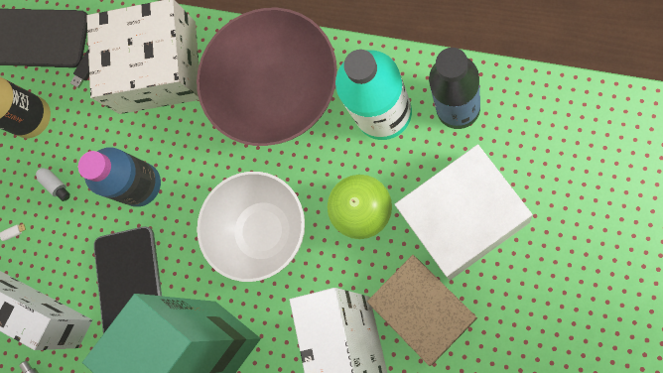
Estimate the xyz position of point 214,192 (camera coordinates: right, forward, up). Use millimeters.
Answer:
(-127, 831, -7)

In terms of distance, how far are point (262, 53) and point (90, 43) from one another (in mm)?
194

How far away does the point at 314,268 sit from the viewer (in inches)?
33.09

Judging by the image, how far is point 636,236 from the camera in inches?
30.54

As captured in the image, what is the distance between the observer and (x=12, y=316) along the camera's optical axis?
80.8cm

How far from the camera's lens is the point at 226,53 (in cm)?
87.8

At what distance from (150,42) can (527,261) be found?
18.95 inches

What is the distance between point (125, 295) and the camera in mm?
871

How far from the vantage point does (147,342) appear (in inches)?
25.69

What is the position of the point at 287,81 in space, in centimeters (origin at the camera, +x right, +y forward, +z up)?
(-5.1, 88.3, 12.3)

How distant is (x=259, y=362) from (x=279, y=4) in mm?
1114

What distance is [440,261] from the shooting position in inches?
29.56

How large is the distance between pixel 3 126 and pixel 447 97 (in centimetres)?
51.7

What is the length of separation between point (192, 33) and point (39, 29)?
0.678 ft

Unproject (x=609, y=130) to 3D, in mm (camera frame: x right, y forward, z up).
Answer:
(301, 801, 61)

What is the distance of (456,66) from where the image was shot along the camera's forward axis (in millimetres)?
694

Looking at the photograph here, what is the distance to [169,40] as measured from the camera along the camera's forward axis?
85.1 cm
